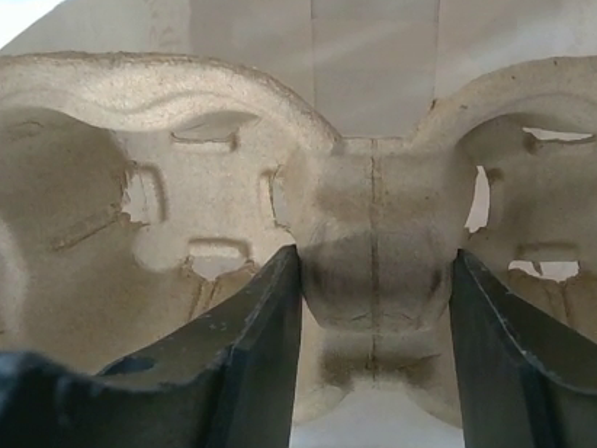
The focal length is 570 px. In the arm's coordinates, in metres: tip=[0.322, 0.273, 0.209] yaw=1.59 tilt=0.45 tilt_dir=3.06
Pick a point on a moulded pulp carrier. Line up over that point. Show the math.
Moulded pulp carrier: at (89, 168)
Going straight down, the gripper lands at: (376, 247)
Error right in the picture ≈ -0.080 m
Error up in the picture ≈ 0.016 m
Picture right, in the arm's axes = (cos(yaw), sin(yaw)) = (cos(1.59), sin(1.59)) = (-0.019, 1.000)
Picture up, in the arm's axes = (-sin(yaw), cos(yaw)) = (-1.000, -0.019)
Move = error right × picture right + error up × picture up = -0.080 × (-0.019, 1.000) + 0.016 × (-1.000, -0.019) = (-0.014, -0.080) m
New position = tip + move = (0.322, 0.273) + (-0.014, -0.080) = (0.308, 0.193) m
Length of the move = √((-0.014)² + (-0.080)²) = 0.081 m
Lined up before moving (within 0.02 m)? 0.081 ≥ 0.02, so no
